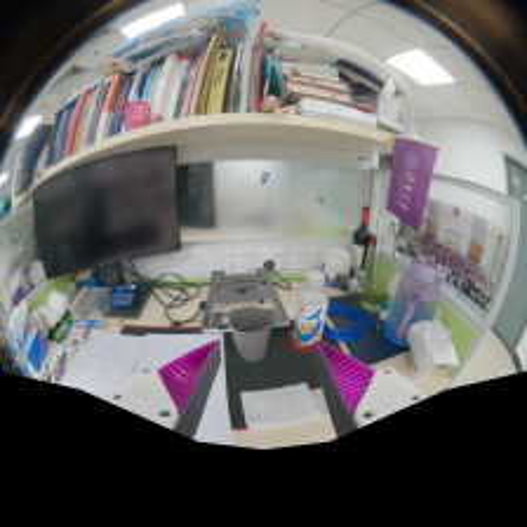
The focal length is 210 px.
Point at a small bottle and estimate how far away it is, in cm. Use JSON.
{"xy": [309, 318], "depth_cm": 39.8}
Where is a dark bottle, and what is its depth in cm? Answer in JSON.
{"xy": [363, 243], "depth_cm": 63.9}
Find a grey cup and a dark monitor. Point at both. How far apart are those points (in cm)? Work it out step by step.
Grey cup: pixel (252, 337), depth ≈ 35.8 cm
Dark monitor: pixel (107, 208), depth ≈ 44.0 cm
Gap across the image ≈ 51.9 cm
Depth gap = 44.0 − 35.8 = 8.2 cm
Straight-line distance = √(gap across the image² + depth gap²) = √(51.9² + 8.2²) = 52.5 cm
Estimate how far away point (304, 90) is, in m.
0.303
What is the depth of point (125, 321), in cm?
49.0
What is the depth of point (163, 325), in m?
0.494
